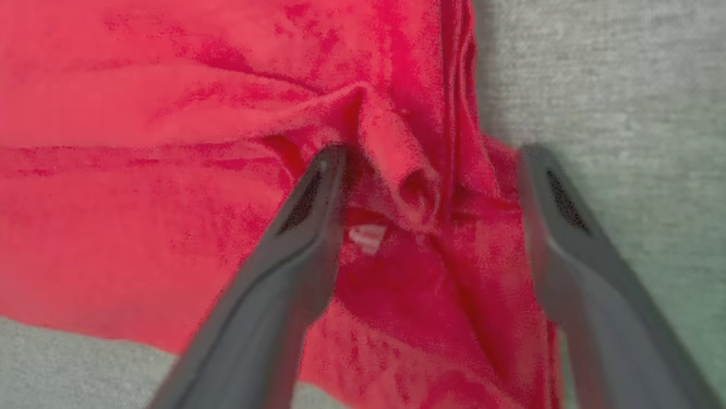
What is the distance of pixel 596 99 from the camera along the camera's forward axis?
3.59 inches

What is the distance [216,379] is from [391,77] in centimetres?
6.1

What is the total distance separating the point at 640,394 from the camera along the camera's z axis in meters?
0.063

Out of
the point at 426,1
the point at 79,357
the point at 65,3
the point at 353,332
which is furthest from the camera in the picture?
the point at 79,357

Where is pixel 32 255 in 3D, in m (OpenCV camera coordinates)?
(-0.094, 0.014, 0.165)

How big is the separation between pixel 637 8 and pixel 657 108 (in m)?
0.018

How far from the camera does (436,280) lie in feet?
0.359

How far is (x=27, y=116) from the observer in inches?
6.00

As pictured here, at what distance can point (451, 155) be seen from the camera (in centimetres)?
10.2

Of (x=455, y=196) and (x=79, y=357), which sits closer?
(x=455, y=196)

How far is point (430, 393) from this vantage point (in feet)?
0.374

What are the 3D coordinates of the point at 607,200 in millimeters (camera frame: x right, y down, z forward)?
(45, -1, 94)

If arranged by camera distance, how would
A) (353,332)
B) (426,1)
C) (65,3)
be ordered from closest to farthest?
(426,1) → (353,332) → (65,3)

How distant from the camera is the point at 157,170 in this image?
0.140m

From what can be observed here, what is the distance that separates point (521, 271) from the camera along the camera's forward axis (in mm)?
102

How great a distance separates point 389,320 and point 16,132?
119mm

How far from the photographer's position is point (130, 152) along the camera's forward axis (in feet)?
0.475

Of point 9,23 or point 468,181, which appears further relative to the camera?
point 9,23

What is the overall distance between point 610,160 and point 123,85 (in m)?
0.113

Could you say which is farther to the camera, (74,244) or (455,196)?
(74,244)

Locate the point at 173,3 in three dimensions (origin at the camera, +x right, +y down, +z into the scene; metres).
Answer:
(-0.045, -0.048, 0.127)

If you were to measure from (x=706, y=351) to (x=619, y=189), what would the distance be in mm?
32

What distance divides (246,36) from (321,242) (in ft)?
0.185
